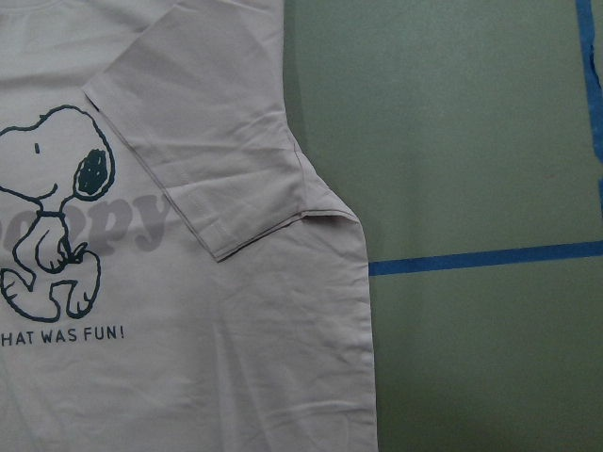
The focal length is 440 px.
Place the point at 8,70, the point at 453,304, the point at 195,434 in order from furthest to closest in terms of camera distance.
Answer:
the point at 8,70 > the point at 195,434 > the point at 453,304

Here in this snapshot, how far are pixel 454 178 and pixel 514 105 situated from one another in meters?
0.064

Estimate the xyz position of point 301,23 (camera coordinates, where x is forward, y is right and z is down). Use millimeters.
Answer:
(324, -1, -150)

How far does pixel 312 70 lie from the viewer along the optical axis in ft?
1.058

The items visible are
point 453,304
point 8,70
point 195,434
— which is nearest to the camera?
point 453,304

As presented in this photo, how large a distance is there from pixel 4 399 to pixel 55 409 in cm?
4.5

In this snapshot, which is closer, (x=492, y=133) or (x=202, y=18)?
(x=492, y=133)

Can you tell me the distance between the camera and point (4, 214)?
1.152 feet

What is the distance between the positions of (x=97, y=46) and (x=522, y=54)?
32.0 cm

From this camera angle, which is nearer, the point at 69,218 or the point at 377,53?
the point at 377,53

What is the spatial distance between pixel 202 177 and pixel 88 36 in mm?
151

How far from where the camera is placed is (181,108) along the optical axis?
33.5 centimetres

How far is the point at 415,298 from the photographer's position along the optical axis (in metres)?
0.306

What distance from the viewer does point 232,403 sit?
0.319 meters

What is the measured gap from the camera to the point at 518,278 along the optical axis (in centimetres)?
29.7

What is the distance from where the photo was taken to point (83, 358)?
0.336 m

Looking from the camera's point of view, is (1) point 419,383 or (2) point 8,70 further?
(2) point 8,70

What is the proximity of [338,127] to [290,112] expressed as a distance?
0.124ft

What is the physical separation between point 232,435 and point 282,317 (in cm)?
9.4

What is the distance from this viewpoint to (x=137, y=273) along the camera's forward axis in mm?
333

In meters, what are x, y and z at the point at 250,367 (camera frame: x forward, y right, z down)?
(0.318, -0.038, 0.105)

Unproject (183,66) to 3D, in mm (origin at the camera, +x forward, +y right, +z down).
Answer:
(336, -92, -122)

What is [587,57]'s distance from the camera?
295 millimetres
